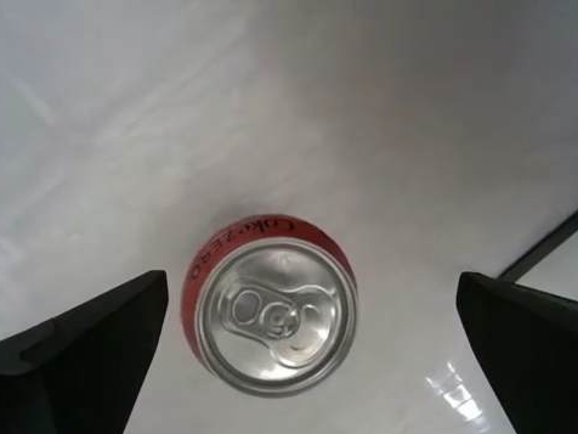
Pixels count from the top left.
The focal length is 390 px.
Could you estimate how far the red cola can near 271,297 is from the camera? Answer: The camera is 127 millimeters from the red cola can near 271,297.
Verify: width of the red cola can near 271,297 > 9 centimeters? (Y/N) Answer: N
